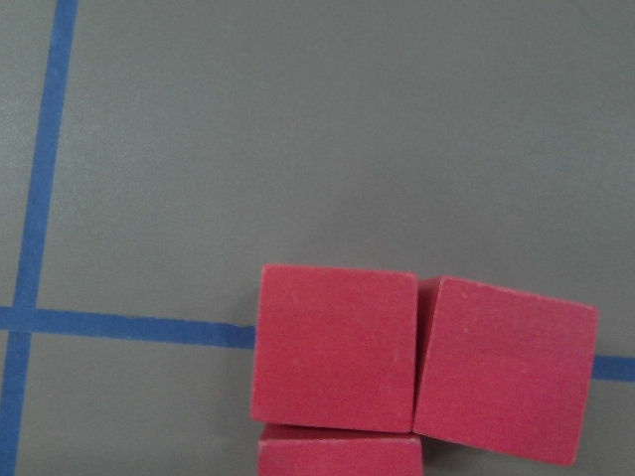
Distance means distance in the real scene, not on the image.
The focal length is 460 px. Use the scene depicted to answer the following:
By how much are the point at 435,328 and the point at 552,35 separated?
15.1 centimetres

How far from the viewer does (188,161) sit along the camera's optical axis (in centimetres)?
20.3

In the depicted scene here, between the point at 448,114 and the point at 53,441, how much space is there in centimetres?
21.7

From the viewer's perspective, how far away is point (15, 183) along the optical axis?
20.2 centimetres

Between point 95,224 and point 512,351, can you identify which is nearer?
point 512,351

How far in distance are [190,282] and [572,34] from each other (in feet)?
0.666

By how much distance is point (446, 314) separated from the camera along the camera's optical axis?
14.7 cm

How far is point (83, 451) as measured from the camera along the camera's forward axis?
18.8 centimetres

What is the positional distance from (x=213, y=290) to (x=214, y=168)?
5.3cm

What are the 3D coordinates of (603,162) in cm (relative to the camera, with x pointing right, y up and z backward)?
(12.5, 3.3, -20.1)

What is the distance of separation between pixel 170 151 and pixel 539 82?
0.545 feet

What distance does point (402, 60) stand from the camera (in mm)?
207

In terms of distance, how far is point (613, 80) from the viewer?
0.673ft

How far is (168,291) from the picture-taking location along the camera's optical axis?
0.196 meters

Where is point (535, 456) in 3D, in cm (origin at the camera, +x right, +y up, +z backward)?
(6.8, -6.8, -14.3)

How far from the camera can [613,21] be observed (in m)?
0.209

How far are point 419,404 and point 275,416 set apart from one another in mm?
45

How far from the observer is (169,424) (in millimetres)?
189

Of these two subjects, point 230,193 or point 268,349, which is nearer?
point 268,349

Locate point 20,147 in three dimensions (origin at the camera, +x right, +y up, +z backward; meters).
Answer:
(-0.132, 0.040, -0.204)
